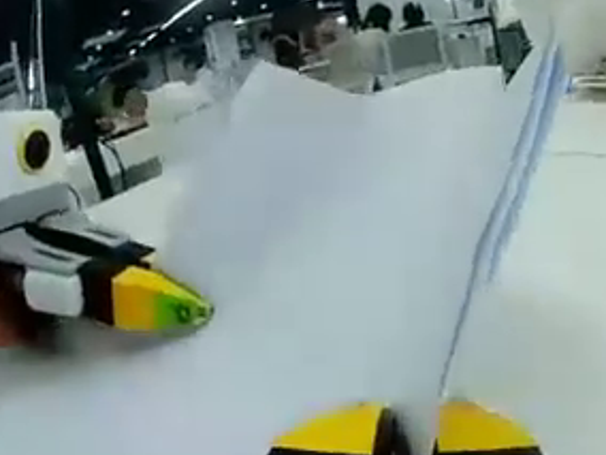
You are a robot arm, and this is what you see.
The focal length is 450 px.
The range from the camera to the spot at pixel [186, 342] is 0.216 meters.
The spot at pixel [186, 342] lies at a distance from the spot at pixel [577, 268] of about 0.191 meters.
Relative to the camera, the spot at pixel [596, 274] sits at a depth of 0.167 meters.
